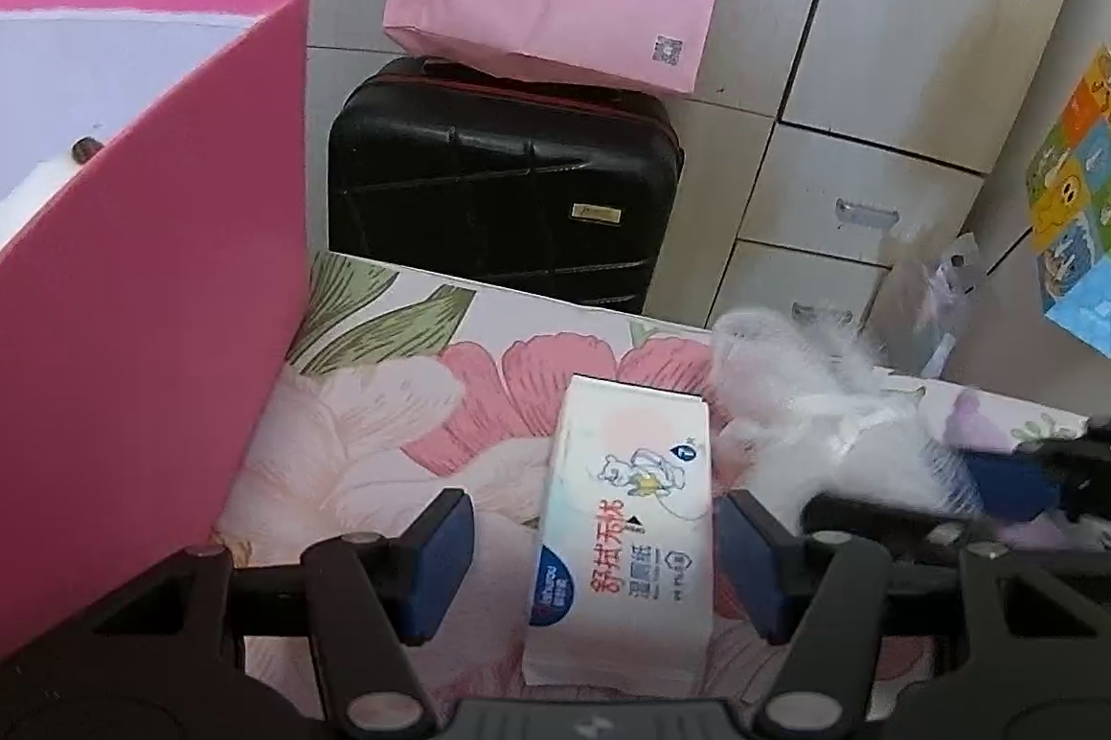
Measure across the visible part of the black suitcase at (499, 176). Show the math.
Real size ≈ 34.1 cm
Edges: (329, 142), (670, 210)
Apparent size = √((670 - 329)² + (210 - 142)²) = 348 px
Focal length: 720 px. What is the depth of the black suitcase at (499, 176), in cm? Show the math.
Distance from the camera = focal length · real size / apparent size = 720 · 34.1 / 348 = 70.6 cm
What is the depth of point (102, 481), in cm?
10.0
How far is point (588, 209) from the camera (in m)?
0.676
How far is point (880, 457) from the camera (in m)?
0.173
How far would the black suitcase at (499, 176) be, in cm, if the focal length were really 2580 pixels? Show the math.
Distance from the camera = focal length · real size / apparent size = 2580 · 34.1 / 348 = 252.8 cm
